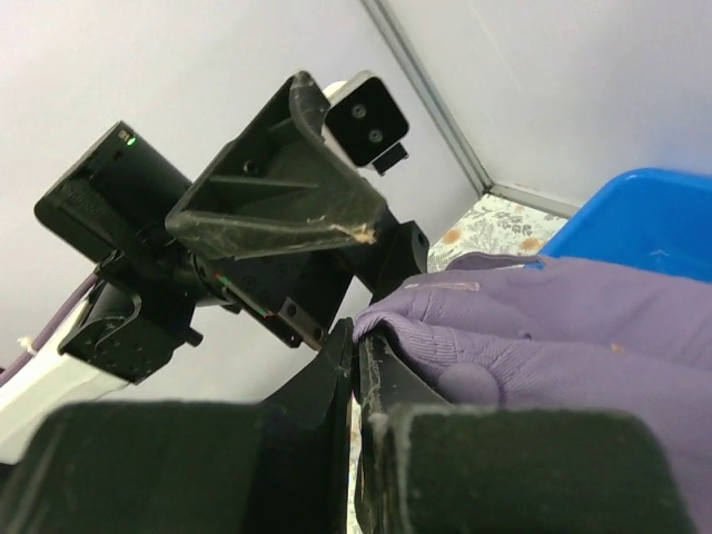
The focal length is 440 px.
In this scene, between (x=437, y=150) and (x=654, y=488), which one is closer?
(x=654, y=488)

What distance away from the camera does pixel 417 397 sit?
84 millimetres

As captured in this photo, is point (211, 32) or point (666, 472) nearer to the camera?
point (666, 472)

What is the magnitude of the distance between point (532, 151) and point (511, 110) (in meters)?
0.086

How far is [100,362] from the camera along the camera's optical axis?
29.1 cm

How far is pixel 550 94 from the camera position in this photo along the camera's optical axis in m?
0.590

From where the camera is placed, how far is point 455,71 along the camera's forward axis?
2.386 feet

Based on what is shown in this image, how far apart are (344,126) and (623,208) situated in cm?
46.7

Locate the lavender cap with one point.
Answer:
[534,334]

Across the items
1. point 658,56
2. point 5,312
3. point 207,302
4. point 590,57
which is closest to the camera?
point 207,302

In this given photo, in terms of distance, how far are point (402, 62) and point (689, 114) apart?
0.479 meters

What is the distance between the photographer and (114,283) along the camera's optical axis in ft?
0.819

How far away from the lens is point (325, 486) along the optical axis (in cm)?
5.6

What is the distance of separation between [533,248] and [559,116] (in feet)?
0.740

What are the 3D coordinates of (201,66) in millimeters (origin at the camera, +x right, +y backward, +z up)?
(-246, -671, 320)

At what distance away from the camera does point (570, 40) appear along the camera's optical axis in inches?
19.54

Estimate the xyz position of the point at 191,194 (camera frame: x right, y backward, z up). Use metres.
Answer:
(-0.062, -0.161, 0.029)

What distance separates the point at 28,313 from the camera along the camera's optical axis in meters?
0.699
